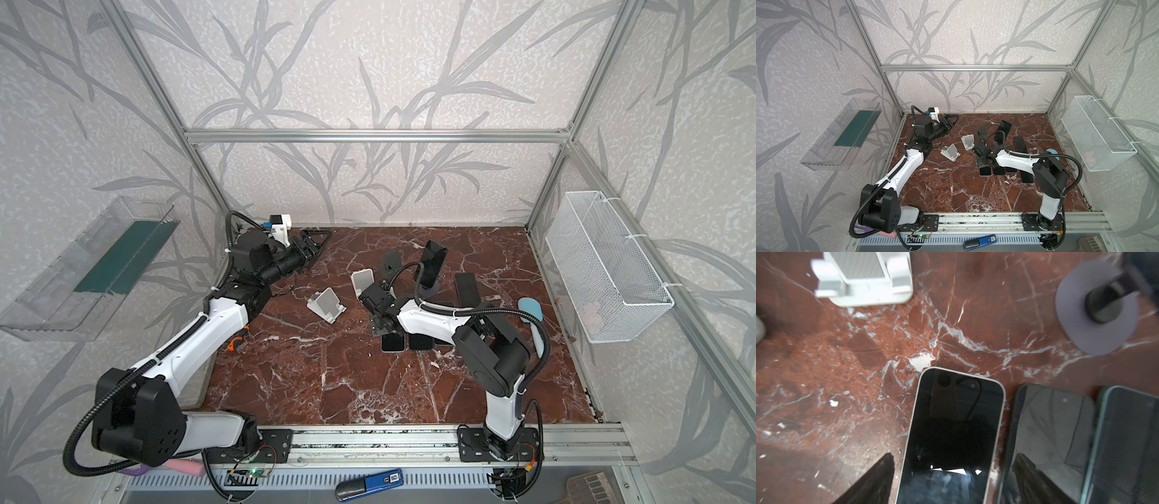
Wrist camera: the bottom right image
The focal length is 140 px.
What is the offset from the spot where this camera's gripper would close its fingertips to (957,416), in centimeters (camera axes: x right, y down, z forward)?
(0.3, -2.2, 2.1)

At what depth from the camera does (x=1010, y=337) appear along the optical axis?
5.10 inches

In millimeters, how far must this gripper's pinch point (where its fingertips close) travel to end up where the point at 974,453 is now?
29

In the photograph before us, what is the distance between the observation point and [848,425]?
117 millimetres

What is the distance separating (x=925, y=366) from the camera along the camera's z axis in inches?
4.84

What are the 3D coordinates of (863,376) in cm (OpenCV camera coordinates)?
(-7.5, -0.2, 11.8)

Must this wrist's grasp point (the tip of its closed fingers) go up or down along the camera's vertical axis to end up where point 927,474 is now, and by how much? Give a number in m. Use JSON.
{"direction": "down", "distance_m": 0.022}

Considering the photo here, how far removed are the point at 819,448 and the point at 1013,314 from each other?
197 millimetres

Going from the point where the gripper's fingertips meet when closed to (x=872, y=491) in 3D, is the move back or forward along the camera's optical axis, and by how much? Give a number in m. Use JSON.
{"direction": "back", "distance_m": 0.025}

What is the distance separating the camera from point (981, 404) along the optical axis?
11.7cm

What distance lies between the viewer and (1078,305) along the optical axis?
133 millimetres

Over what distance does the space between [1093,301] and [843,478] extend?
26.1 cm

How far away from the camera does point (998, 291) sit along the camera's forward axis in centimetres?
12.9

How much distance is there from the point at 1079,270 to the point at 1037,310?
5.7cm

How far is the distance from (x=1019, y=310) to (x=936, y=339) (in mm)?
81

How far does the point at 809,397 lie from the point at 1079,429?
230 millimetres

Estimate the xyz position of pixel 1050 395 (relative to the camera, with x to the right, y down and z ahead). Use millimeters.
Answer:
(85, 13, 122)

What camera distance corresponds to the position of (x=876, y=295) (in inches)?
4.38

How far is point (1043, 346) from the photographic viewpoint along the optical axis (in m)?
0.13

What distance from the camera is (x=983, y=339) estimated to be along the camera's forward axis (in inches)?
5.01

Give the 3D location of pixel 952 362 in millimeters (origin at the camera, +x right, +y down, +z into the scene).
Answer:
(-1, -13, 125)

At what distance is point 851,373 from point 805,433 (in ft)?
0.19
